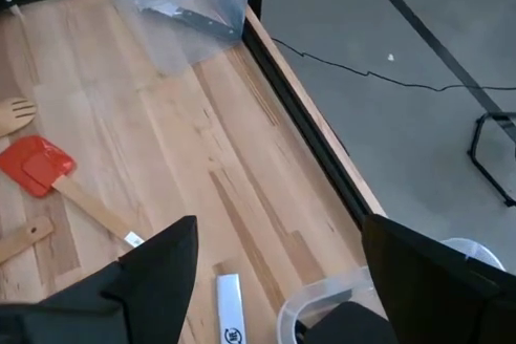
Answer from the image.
(1) Treating the picture as a map oriented with south at the top, which is further south: the red spatula at (x=36, y=164) or the wooden handle at (x=13, y=243)?
Solution: the red spatula
(2) Which vertical edge of the frame is not the closest one to the wooden handle at (x=13, y=243), left or right?
Solution: right
